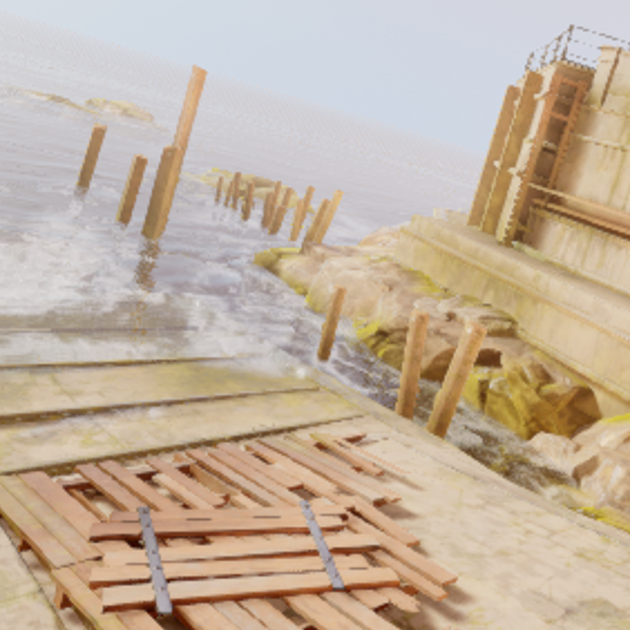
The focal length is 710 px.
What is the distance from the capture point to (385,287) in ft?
57.6

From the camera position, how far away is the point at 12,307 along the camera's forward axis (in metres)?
14.8

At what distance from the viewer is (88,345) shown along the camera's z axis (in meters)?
13.8

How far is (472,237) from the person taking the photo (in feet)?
59.8

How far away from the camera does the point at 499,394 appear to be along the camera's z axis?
14.2 m

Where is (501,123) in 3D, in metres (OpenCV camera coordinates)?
(6.35, -6.51, 23.00)

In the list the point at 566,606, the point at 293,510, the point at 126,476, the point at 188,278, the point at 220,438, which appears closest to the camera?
the point at 566,606

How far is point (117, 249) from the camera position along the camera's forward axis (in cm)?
2366

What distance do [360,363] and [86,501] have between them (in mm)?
8764

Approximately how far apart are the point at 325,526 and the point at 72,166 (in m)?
31.0

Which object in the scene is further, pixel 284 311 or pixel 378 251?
pixel 378 251

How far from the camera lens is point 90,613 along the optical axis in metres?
6.34

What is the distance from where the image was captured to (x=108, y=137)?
161 ft

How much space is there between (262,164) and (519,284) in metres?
45.1

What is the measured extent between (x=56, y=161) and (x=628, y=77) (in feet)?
90.1

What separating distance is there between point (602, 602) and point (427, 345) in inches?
339

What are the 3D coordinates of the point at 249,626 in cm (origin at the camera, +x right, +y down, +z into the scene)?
(-44, 243, 625)

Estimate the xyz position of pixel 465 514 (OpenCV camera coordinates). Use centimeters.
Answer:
(198, 250, 925)

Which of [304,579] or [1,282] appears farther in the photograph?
[1,282]

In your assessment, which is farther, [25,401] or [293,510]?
[25,401]

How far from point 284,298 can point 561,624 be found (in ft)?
45.9

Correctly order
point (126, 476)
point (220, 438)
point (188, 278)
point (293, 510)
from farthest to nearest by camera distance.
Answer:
point (188, 278) > point (220, 438) > point (126, 476) > point (293, 510)

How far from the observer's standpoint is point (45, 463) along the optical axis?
9363 mm
